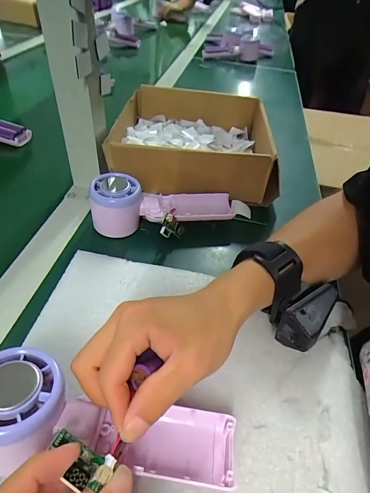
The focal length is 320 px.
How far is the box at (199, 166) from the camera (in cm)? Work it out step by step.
Opposite edges: (104, 140), (278, 160)
Actual span: about 26.5 cm
Apparent span = sqrt((278 - 104)^2 + (160 - 140)^2) = 175 px
Distance = focal length * actual span / apparent span = 320 * 26.5 / 175 = 48.5 cm
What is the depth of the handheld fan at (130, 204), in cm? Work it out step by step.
Opposite edges: (94, 229), (248, 206)
Actual span: about 18.2 cm
Apparent span = sqrt((248 - 94)^2 + (229 - 206)^2) = 156 px
Distance = focal length * actual span / apparent span = 320 * 18.2 / 156 = 37.3 cm
